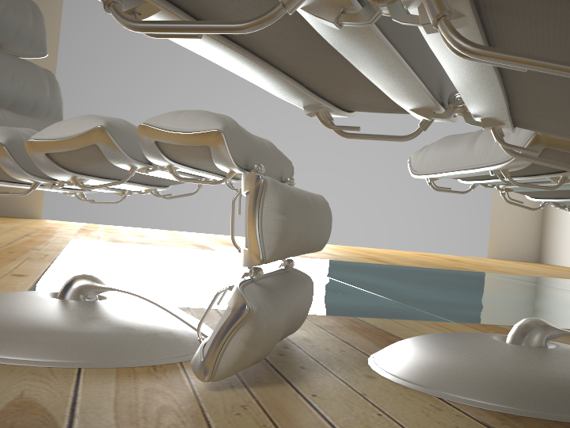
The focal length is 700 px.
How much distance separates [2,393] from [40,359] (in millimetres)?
159

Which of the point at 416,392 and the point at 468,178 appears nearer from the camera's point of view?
the point at 416,392

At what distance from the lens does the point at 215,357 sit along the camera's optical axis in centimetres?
95

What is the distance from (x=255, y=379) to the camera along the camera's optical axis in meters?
1.06

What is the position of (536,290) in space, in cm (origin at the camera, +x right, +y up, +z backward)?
(124, -38, -342)

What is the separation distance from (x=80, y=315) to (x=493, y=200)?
6924 millimetres

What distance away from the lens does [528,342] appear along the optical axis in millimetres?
1201

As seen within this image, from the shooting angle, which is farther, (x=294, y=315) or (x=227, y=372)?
(x=294, y=315)

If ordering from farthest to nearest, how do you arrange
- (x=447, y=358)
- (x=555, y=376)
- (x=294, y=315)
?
(x=294, y=315), (x=447, y=358), (x=555, y=376)

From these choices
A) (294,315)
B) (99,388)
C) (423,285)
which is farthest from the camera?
(423,285)

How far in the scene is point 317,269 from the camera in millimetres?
3414

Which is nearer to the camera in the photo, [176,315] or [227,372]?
[227,372]

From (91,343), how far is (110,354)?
0.11ft

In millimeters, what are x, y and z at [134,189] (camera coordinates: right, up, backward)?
(-286, 48, -1355)

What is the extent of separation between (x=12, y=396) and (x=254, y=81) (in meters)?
0.55

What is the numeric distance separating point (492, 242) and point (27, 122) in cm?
683

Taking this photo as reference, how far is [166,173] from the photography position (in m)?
1.20

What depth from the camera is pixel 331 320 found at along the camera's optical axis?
5.71 feet

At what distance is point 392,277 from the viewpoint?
3.36 meters

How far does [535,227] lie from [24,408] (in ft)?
24.7

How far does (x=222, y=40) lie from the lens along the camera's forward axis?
42cm

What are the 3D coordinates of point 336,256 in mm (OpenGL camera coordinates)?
(357, -295, -4876)

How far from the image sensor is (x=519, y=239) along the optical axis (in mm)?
7646
